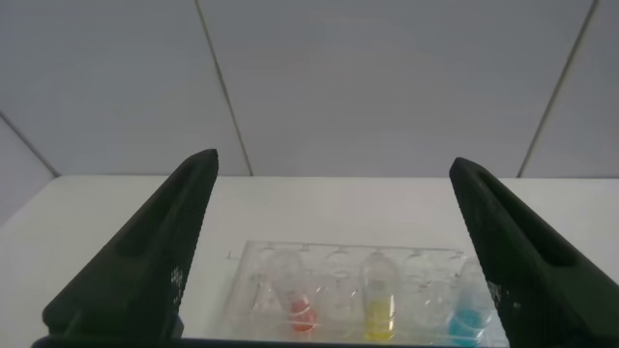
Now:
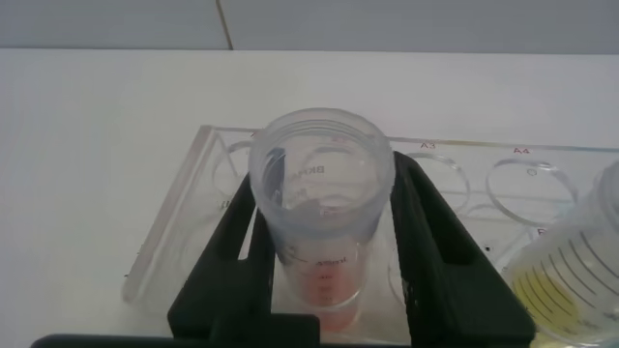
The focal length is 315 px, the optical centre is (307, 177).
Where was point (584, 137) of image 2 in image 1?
[430, 238]
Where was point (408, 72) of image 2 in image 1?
[343, 201]
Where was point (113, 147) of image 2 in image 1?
hidden
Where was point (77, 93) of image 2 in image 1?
hidden
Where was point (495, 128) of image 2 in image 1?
[386, 234]
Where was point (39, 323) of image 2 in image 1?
out of view
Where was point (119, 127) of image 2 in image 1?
hidden
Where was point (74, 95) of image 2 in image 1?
hidden
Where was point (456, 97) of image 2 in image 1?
[367, 216]
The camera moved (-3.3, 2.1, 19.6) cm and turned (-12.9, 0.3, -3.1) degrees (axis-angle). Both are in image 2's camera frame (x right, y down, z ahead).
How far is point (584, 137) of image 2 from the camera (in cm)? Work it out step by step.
In image 1: (430, 238)
Lens distortion: small
With the camera's turn undone = (430, 238) rotated by (12.9, -0.3, 3.1) degrees = (424, 173)
Parallax in x = 424 - 584 = -160 px
Pixels from centre = 424 - 307 = 117 px
Depth = (focal length * move right - pixels from centre * move ahead) / parallax = (315 * (-3.3) - 117 * 19.6) / (-160) = (-1039.5 - 2293.2) / (-160) = -3332.7 / (-160) = 20.8 cm
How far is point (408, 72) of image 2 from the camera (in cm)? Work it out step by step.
In image 1: (343, 201)
Lens distortion: small
With the camera's turn undone = (343, 201) rotated by (12.9, -0.3, 3.1) degrees = (342, 132)
Parallax in x = 342 - 408 = -66 px
Pixels from centre = 342 - 307 = 35 px
Depth = (focal length * move right - pixels from centre * move ahead) / parallax = (315 * (-3.3) - 35 * 19.6) / (-66) = (-1039.5 - 686) / (-66) = -1725.5 / (-66) = 26.1 cm
